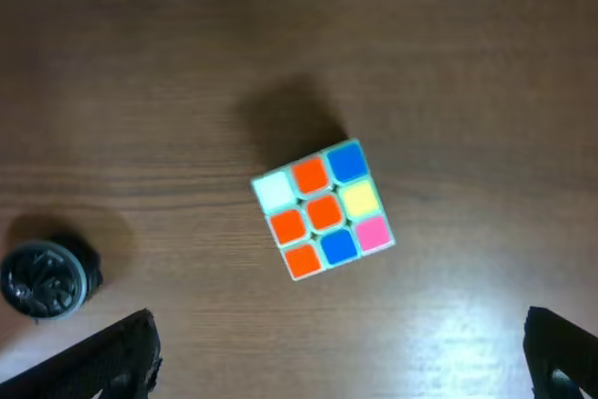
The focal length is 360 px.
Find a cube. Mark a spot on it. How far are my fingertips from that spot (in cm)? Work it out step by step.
Where the fingertips would meet: pixel (330, 331), depth: about 9.5 cm
Cube: pixel (318, 196), depth: about 17.7 cm
Forward = object depth - fingertip depth = 17.7 - 9.5 = 8.2 cm
Right of the fingertips: about -0.6 cm
Down from the fingertips: about -3.6 cm
Distance = sqrt(forward^2 + right^2 + down^2) = sqrt(8.2^2 + (-0.6)^2 + (-3.6)^2) = 9.0 cm
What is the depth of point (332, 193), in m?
0.177
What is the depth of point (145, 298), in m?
0.245
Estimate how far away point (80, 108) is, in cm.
22.5
